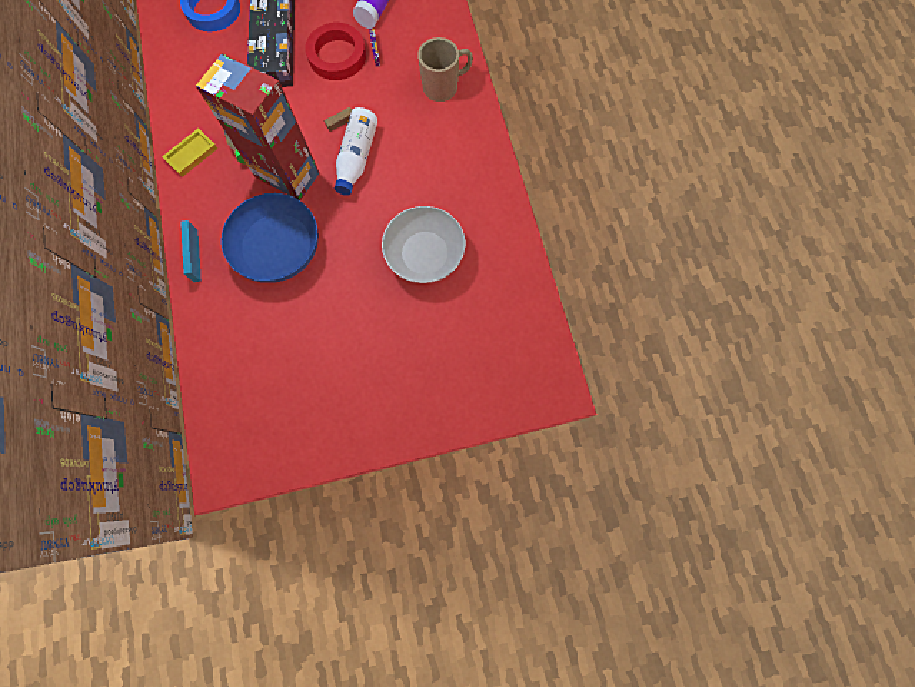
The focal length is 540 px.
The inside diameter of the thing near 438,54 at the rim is 63 mm.
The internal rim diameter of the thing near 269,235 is 156 mm.
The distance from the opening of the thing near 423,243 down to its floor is 36 mm.
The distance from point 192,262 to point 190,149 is 238 mm.
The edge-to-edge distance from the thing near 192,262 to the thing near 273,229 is 55 mm.
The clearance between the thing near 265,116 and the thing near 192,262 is 137 mm.
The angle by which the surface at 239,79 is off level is 0°.
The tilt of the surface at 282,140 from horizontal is 90°.
